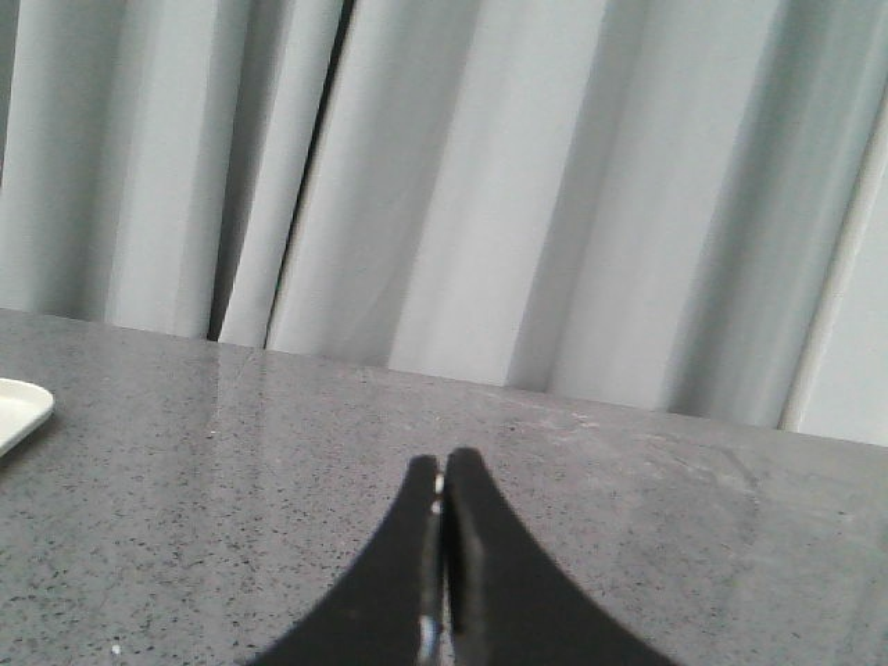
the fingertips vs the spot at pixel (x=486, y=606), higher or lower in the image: higher
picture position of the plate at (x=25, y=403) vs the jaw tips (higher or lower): higher
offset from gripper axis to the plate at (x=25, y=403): 0.255 m to the left and 0.124 m down
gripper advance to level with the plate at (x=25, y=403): 0.272 m
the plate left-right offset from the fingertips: 0.255 m to the left
